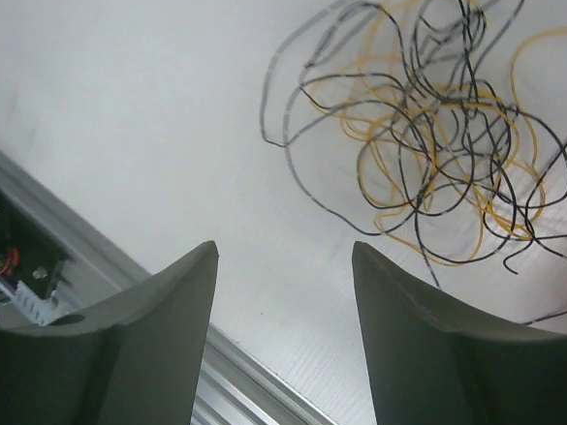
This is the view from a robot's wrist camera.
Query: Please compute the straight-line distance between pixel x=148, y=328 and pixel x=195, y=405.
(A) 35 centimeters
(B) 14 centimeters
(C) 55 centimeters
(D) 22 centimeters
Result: A
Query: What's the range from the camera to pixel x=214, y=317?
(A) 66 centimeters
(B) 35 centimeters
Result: B
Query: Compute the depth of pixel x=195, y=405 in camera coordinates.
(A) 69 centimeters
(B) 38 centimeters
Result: B
